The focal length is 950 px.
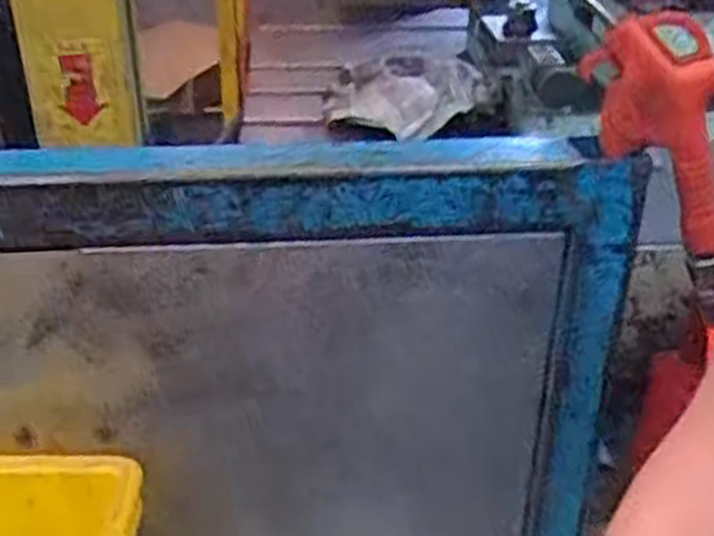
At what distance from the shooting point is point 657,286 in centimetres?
54.7

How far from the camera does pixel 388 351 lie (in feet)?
1.805

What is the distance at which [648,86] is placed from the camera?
49.2 cm

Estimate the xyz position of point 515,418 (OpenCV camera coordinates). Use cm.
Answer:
(9.8, 9.4, 58.9)

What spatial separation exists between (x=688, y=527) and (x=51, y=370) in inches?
13.98

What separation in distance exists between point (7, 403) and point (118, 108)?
0.738 feet

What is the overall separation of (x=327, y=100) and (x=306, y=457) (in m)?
0.551

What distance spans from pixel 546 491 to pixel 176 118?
67.89 inches

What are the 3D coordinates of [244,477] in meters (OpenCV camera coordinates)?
(-0.070, 0.130, 0.583)

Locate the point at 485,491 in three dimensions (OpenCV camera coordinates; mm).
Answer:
(84, 146, 615)

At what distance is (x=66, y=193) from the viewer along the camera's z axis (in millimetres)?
473

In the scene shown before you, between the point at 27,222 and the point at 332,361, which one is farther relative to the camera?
the point at 332,361

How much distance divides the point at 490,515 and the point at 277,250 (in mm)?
246

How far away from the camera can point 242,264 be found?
50.8 centimetres

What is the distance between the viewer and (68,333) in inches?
20.30

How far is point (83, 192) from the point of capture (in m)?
0.474

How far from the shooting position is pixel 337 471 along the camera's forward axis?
59.4 cm

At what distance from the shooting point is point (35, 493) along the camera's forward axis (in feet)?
1.681

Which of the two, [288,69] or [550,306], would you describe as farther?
[288,69]

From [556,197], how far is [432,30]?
895mm

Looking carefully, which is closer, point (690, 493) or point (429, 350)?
point (690, 493)

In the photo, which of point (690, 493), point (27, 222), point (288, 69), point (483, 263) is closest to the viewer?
point (690, 493)

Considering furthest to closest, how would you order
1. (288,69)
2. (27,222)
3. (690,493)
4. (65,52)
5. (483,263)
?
(288,69), (65,52), (483,263), (27,222), (690,493)
